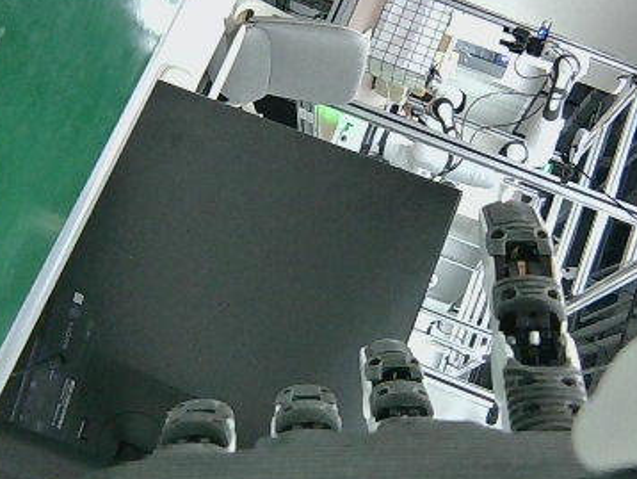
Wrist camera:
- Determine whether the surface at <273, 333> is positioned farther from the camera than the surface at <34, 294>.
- Yes
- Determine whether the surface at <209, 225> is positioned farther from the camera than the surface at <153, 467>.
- Yes
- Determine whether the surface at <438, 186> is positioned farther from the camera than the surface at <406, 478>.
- Yes
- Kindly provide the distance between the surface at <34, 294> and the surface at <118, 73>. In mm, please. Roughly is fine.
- 76mm
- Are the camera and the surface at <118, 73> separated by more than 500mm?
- No
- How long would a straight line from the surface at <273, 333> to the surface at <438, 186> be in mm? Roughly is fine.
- 160mm
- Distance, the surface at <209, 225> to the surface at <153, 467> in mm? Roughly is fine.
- 515mm
